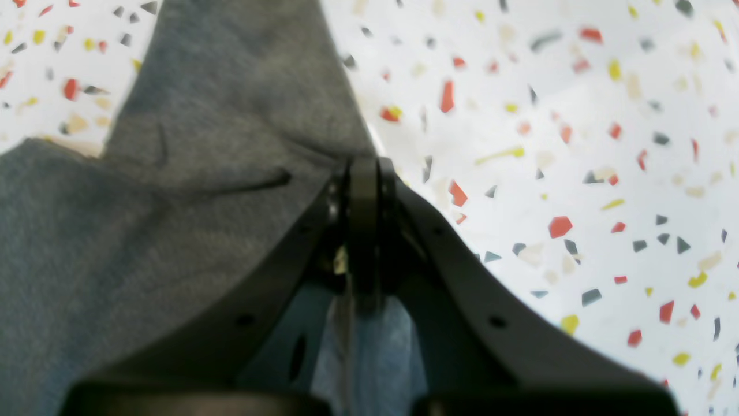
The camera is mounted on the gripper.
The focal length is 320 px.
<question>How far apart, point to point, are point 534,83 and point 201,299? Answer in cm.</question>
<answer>Around 22.4 centimetres, point to point.</answer>
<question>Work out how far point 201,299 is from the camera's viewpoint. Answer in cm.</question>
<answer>Point 201,299 sits about 17.4 centimetres away.</answer>
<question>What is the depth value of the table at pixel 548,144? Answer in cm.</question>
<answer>Estimated at 18.3 centimetres.</answer>
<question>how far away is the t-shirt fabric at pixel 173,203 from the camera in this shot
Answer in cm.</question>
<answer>Estimated at 17.5 centimetres.</answer>
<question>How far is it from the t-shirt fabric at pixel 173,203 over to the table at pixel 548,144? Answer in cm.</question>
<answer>They're about 21.5 centimetres apart.</answer>
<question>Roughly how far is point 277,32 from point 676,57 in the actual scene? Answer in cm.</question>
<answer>Estimated: 22.5 centimetres.</answer>
